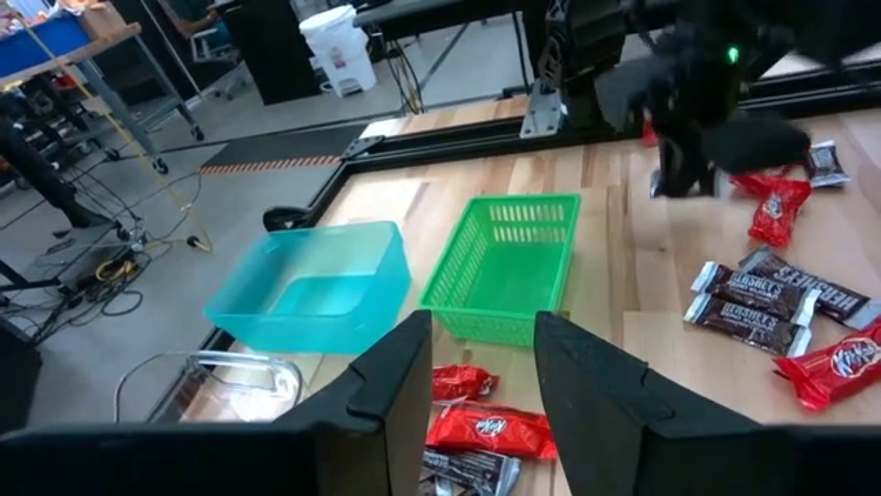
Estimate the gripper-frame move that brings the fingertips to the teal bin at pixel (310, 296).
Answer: 0.165m to the left; 0.167m down; 0.364m forward
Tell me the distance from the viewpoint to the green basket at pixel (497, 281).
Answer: 0.438m
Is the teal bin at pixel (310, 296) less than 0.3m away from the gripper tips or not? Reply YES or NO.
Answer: NO
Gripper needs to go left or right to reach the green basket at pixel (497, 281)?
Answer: right
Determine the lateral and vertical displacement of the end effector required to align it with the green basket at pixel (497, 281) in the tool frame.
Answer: 0.041m to the right; 0.122m down
